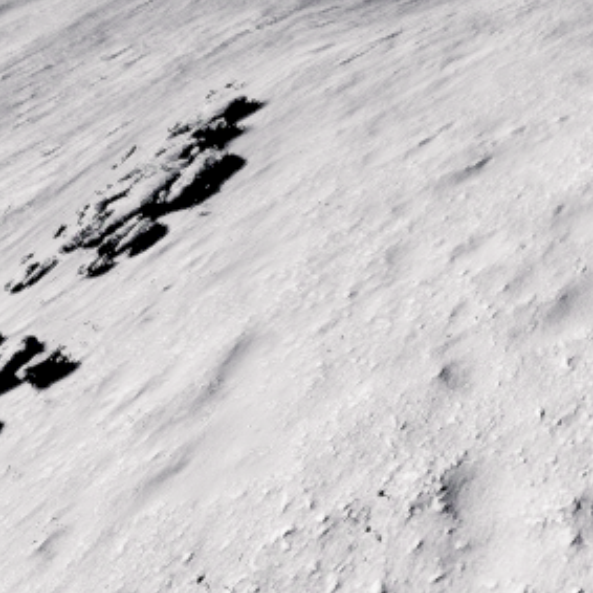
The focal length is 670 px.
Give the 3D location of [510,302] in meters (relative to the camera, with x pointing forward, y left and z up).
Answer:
(6.51, -2.17, -0.06)

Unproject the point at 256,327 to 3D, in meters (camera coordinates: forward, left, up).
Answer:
(8.72, 0.43, -0.36)

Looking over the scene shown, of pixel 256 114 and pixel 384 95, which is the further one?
pixel 256 114

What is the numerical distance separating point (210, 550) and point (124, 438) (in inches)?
107

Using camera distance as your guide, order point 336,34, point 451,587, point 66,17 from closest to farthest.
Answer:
1. point 451,587
2. point 336,34
3. point 66,17

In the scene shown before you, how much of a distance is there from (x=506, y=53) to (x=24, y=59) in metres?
39.1

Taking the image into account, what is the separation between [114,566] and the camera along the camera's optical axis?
6.36 m

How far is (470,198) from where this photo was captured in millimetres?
8952

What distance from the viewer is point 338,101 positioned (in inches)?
652

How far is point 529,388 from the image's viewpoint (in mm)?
5383

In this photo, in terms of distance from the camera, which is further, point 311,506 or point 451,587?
point 311,506

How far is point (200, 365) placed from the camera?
8.69 m

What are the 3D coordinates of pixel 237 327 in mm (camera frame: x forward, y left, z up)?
(8998, 676, -367)

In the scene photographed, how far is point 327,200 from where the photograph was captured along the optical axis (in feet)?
37.0

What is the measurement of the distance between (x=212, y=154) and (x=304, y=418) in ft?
35.4

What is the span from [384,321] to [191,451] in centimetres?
234

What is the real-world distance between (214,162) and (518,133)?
7727mm

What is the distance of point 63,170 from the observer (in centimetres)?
2721

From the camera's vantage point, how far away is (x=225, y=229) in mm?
12513

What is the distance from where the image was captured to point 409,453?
549cm

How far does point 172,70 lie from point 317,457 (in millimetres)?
28306

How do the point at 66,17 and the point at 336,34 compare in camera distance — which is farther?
the point at 66,17

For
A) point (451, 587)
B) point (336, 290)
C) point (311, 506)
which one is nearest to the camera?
point (451, 587)
